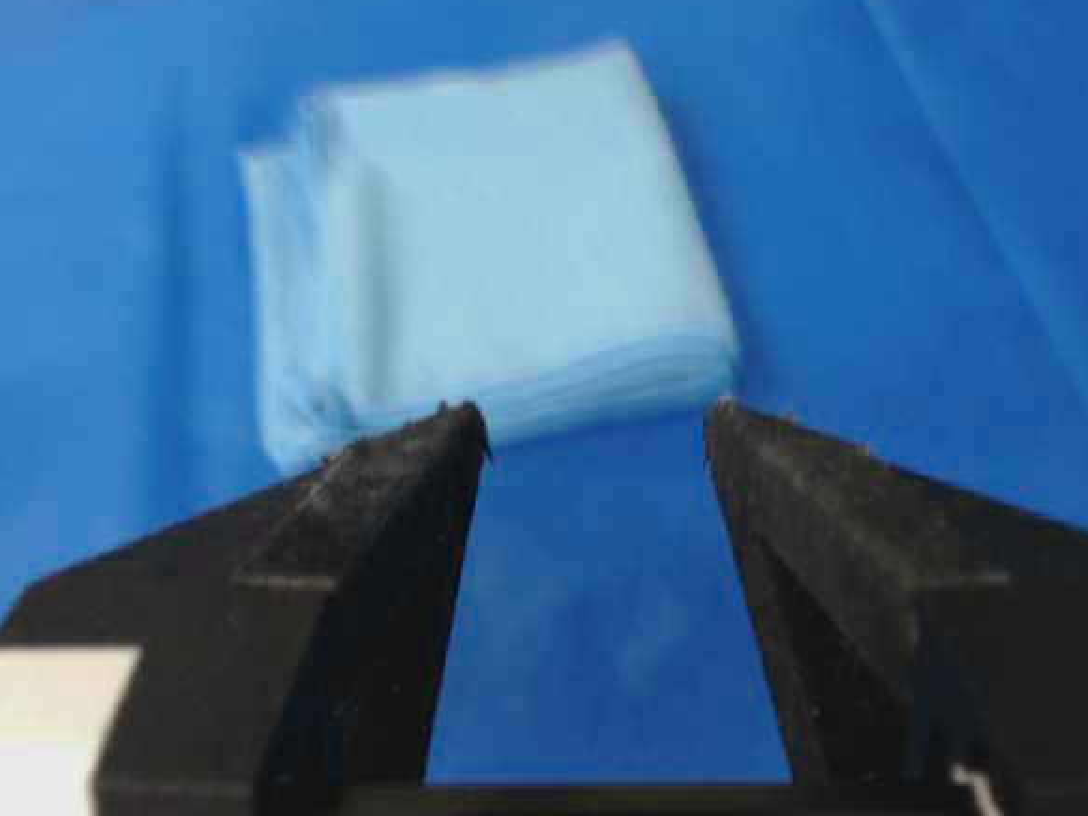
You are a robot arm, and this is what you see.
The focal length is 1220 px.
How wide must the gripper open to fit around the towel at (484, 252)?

approximately 14.9 cm

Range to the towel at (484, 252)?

approximately 40.4 cm

